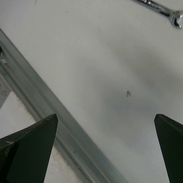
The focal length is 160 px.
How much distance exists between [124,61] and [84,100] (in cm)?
10.8

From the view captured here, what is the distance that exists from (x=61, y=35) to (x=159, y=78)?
0.218 m

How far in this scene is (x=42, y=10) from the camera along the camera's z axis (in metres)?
0.374

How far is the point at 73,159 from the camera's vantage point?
1.123ft

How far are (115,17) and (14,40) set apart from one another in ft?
0.882

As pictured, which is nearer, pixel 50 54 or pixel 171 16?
pixel 171 16

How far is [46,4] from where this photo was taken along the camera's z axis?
36.7 cm

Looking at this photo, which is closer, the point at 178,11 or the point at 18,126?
the point at 178,11

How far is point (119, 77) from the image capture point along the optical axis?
0.283m

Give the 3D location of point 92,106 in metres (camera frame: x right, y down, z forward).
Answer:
(0.002, 0.028, 0.311)

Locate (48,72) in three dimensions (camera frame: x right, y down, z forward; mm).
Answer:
(-94, -42, 367)

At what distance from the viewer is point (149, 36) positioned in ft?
0.843

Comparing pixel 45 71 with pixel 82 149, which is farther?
pixel 45 71

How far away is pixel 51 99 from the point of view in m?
0.372

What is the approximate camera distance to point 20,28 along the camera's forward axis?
410 millimetres

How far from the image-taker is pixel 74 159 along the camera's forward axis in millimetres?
341

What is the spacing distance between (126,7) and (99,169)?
299 millimetres

